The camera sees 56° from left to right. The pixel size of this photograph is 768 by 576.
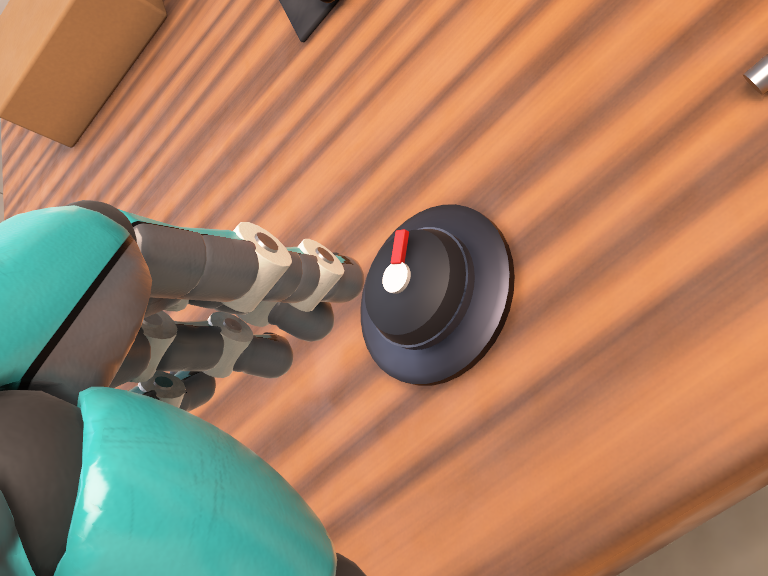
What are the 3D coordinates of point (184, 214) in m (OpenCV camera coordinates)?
(-0.198, -0.073, 0.710)

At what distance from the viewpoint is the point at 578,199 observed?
1.358 ft

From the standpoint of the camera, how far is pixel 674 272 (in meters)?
0.36

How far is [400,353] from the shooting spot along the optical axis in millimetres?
459

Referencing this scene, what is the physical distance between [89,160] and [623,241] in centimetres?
73.5

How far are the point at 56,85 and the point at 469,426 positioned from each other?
2.381 ft

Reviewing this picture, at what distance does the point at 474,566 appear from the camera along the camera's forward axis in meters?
0.39

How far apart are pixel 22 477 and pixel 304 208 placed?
0.54 m

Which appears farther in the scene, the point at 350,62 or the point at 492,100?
the point at 350,62

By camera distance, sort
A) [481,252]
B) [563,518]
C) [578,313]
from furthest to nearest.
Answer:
1. [481,252]
2. [578,313]
3. [563,518]

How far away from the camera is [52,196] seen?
957mm

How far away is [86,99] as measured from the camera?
909mm

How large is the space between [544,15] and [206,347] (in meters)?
0.41

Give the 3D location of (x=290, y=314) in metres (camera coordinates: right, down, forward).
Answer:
(-0.018, 0.005, 0.137)

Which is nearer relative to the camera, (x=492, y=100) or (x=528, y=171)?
(x=528, y=171)

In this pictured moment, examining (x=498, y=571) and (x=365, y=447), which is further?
(x=365, y=447)

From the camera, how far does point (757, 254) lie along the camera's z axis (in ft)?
1.12

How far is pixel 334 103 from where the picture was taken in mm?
596

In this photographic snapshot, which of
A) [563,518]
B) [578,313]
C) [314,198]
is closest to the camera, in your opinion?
[563,518]

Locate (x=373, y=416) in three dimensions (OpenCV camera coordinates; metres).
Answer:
(-0.007, 0.085, 0.472)

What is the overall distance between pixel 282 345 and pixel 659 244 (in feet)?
0.94

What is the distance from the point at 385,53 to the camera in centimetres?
57.0

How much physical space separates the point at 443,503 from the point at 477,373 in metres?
0.08
